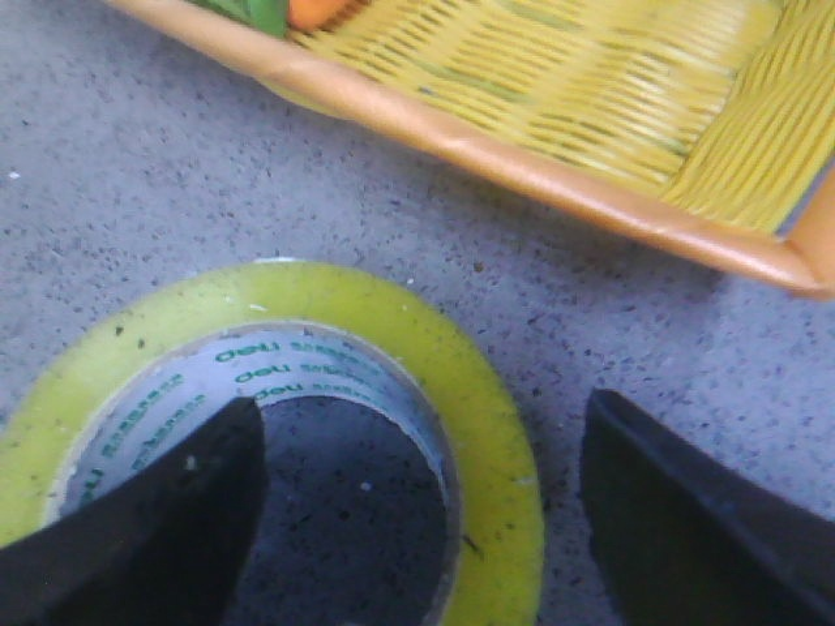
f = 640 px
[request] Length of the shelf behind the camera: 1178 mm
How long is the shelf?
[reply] 1178 mm
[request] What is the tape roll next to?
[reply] The tape roll is next to a woven basket.
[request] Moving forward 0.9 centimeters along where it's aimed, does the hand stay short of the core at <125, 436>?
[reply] yep
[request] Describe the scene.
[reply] A large roll of yellowish tape lies on a speckled grey surface, with green print inside its ring. Part of a yellow woven basket with an orange rim is at the top, with something orange and green in its corner. Two dark, blurry gripper fingers reach in from the bottom.
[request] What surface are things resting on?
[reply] A speckled grey surface
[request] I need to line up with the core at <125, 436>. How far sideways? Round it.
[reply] 6 centimeters left
